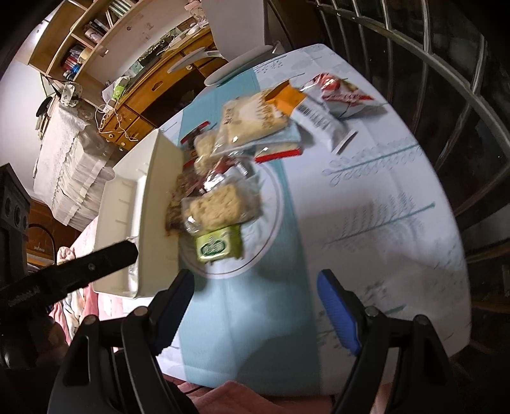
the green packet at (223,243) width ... 4.0 cm
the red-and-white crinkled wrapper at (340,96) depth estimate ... 19.8 cm
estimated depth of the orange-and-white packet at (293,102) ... 22.8 cm
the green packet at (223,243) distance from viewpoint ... 25.9 cm
